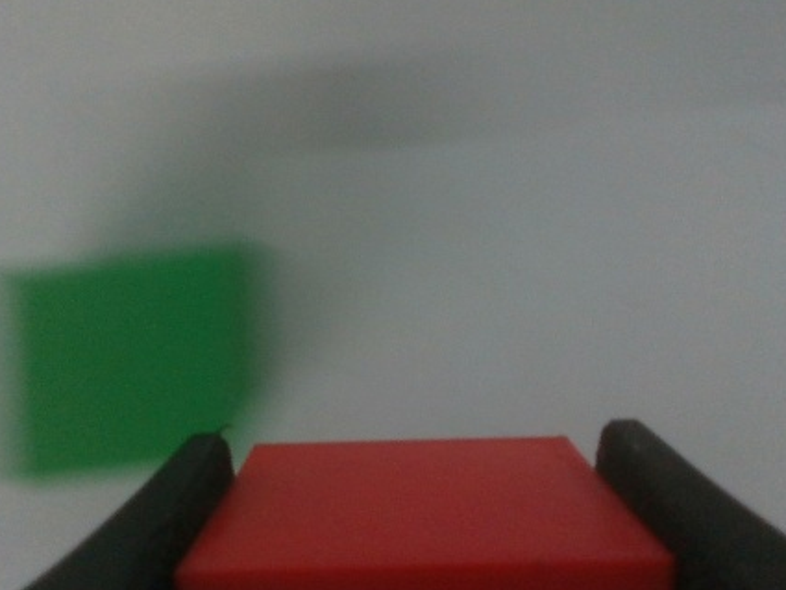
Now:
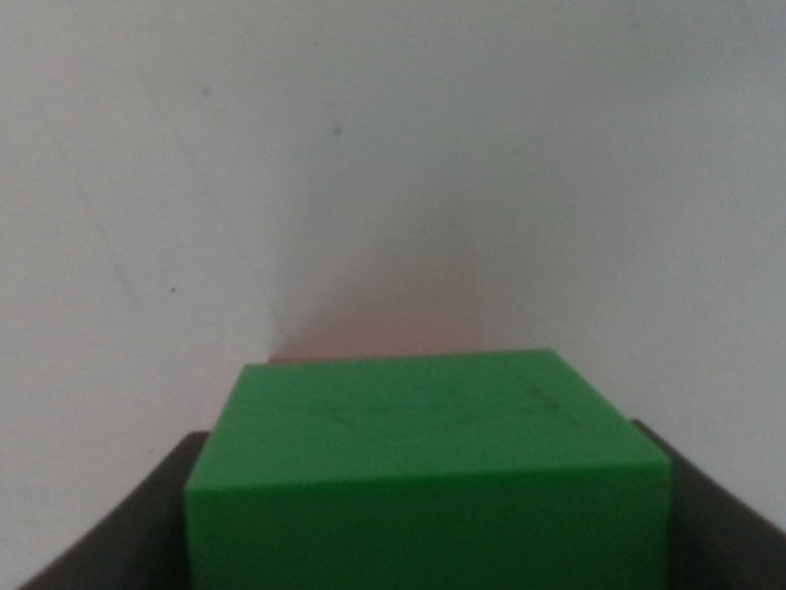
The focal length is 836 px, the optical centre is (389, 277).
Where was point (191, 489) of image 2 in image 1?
on the gripper
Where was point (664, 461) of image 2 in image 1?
on the gripper
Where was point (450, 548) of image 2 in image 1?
out of view
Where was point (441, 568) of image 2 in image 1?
out of view
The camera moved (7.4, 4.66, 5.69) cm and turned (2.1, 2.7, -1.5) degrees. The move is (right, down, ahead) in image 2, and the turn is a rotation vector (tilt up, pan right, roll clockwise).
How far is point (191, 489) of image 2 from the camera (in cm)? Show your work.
In image 1: it moves with the camera, so can't triangulate
Depth: about 9.9 cm
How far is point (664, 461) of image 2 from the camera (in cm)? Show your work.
In image 1: it moves with the camera, so can't triangulate
Depth: about 10.2 cm
